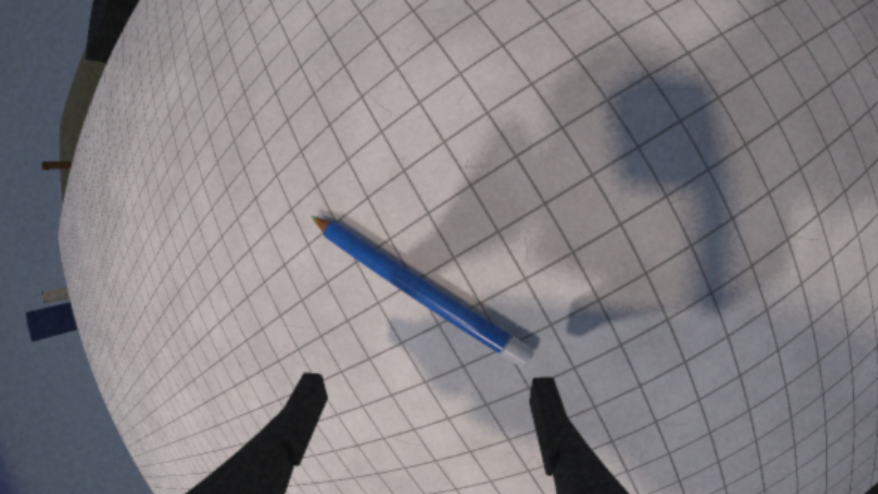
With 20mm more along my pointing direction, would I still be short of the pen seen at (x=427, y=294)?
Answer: Yes.
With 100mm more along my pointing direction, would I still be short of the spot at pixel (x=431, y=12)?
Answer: No.
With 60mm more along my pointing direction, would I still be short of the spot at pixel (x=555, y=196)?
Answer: No.
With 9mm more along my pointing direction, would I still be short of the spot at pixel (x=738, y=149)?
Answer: Yes.
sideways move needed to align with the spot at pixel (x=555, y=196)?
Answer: That's 4.5cm to the right.
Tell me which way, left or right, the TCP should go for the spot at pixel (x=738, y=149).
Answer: The spot at pixel (x=738, y=149)? right.
